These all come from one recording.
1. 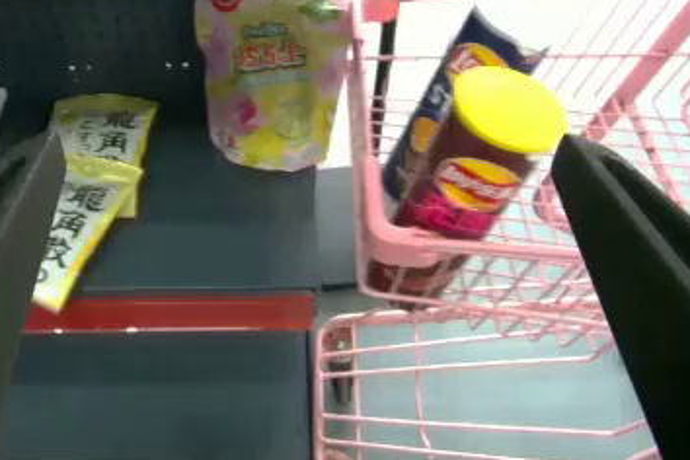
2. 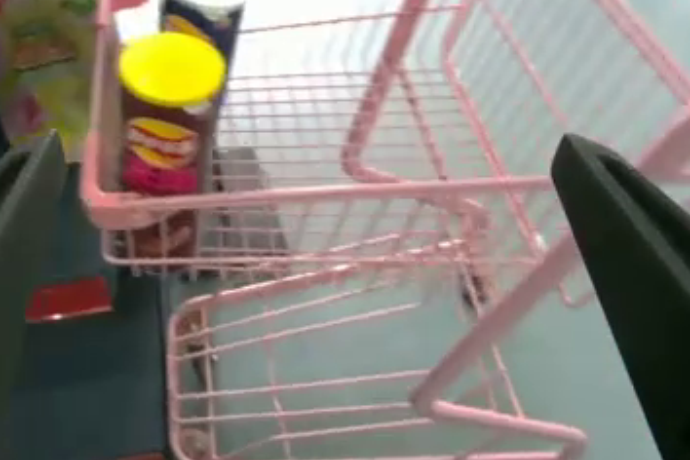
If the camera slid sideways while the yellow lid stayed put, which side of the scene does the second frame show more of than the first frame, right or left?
right
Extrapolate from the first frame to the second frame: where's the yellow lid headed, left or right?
left
